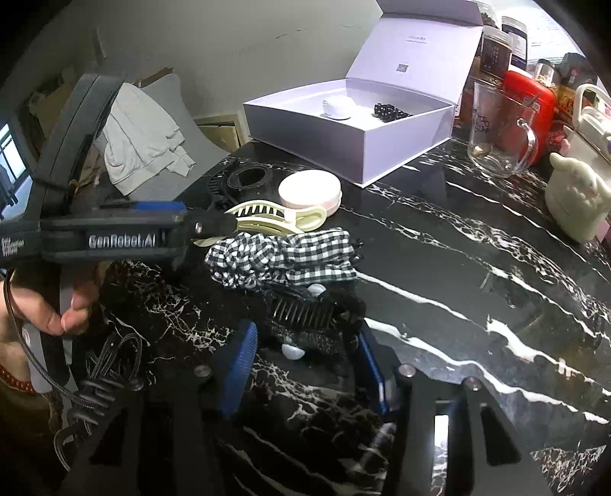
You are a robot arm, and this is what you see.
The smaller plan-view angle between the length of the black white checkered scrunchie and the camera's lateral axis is 0 deg.
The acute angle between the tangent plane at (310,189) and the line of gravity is 89 deg.
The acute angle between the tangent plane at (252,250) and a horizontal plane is 23 deg.
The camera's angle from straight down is 41 deg.
